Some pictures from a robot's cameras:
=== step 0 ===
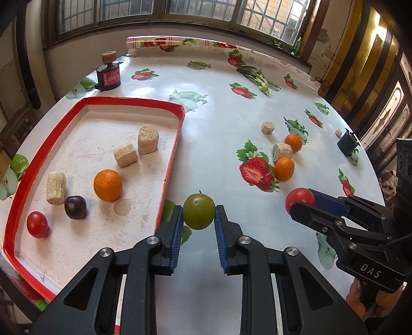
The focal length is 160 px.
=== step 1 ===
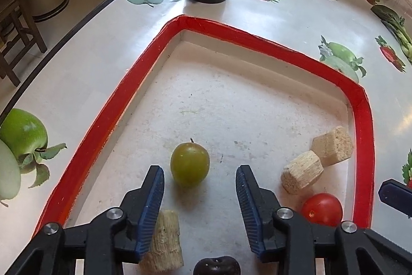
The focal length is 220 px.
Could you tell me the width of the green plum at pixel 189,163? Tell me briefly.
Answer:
The green plum at pixel 189,163 is roughly 2.8 centimetres across.
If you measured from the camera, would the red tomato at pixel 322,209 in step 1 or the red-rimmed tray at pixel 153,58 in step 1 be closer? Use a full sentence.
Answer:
Of the red tomato at pixel 322,209 in step 1 and the red-rimmed tray at pixel 153,58 in step 1, the one in front from the camera's view is the red tomato.
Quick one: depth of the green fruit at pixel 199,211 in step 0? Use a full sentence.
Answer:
The camera is separated from the green fruit at pixel 199,211 in step 0 by 11.2 centimetres.
